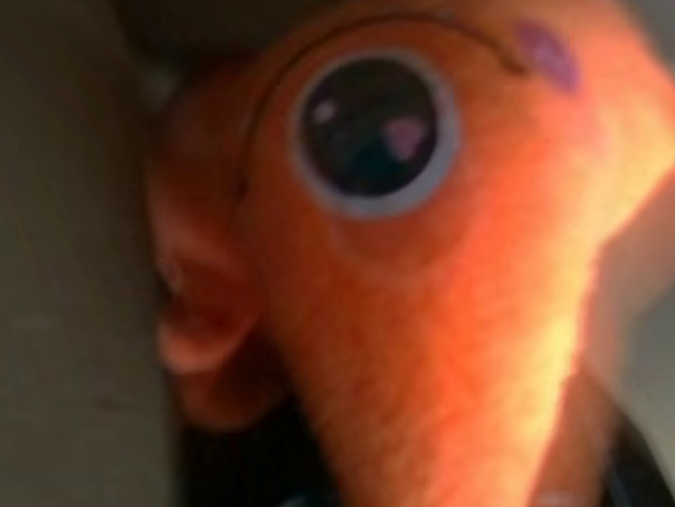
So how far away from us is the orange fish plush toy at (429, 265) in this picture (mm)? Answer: 65 millimeters
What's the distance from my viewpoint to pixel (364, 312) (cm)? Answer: 6.5 centimeters
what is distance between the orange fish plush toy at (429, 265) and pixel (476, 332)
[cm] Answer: 0.7 centimeters
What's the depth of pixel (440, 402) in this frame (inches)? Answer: 2.4 inches
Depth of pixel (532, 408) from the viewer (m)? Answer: 0.062 meters
